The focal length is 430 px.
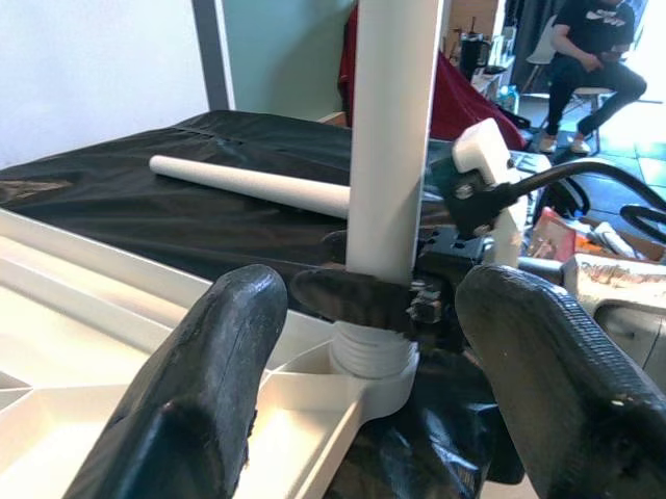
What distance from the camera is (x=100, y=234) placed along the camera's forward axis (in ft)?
1.350

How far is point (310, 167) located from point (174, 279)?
30.6 centimetres

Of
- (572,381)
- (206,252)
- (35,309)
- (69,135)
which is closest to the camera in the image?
(572,381)

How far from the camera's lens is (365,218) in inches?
7.75

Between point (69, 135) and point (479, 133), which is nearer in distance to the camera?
point (479, 133)

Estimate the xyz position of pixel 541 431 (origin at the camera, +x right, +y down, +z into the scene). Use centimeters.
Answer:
(3.5, 3.1, 7.1)

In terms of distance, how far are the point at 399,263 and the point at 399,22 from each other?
0.106 meters

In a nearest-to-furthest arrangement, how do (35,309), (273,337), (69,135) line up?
(273,337), (35,309), (69,135)

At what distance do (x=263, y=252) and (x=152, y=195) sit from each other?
0.622 ft

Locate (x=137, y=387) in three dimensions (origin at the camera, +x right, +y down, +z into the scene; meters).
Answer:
(-0.030, 0.021, 0.062)

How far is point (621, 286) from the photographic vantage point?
0.194m

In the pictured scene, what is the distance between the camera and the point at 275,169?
57.4 cm

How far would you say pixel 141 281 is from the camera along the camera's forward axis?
0.325 metres

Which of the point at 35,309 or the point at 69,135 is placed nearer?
the point at 35,309

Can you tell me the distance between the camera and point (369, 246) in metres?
0.202

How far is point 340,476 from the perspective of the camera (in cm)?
22.0

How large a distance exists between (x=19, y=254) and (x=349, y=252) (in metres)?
0.322

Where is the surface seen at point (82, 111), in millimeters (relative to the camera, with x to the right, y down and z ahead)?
(-423, -227, 683)

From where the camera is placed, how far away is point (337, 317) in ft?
0.729

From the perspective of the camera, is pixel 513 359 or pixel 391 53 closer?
pixel 513 359

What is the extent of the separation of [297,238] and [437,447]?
0.249m

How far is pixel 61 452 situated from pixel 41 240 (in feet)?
0.711

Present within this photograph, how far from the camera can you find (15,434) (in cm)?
21.8
